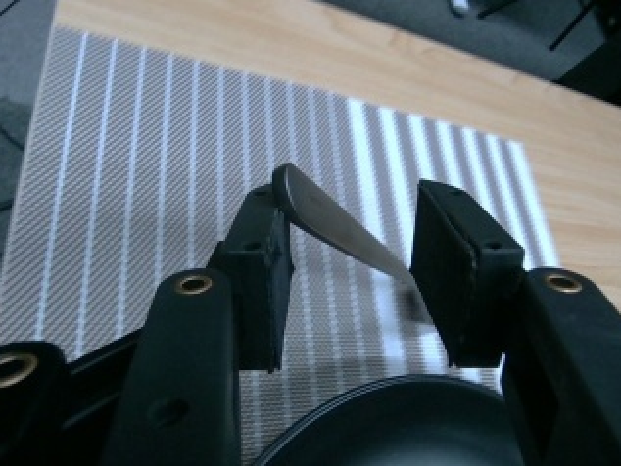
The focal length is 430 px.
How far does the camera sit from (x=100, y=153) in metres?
0.182

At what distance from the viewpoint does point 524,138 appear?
31.9 centimetres

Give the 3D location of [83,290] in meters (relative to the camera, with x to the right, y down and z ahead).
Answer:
(-0.083, 0.021, 0.160)

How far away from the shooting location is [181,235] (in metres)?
0.182

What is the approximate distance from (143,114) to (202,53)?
0.052 metres

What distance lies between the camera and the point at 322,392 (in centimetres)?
18.0

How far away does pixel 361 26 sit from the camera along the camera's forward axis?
0.290m

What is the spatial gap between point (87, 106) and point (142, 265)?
0.250 ft

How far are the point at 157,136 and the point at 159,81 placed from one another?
3.2 cm

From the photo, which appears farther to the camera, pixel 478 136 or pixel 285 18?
pixel 478 136

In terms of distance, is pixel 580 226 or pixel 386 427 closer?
pixel 386 427

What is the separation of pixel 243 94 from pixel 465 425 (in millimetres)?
190

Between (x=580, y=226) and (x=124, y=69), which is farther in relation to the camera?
(x=580, y=226)

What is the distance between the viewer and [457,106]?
0.981ft

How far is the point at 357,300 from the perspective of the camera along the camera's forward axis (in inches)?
8.01

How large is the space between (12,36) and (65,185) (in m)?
0.959

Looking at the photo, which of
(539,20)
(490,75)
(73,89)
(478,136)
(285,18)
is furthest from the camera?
(539,20)

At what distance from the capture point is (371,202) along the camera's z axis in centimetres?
23.1

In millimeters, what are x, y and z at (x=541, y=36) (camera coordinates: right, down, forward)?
(1036, -882, 1847)

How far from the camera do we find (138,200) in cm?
18.1

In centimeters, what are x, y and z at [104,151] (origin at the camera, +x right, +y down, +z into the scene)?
(-8.7, -3.4, 18.4)

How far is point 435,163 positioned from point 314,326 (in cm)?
13.7

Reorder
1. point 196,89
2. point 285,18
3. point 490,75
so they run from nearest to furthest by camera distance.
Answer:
point 196,89, point 285,18, point 490,75
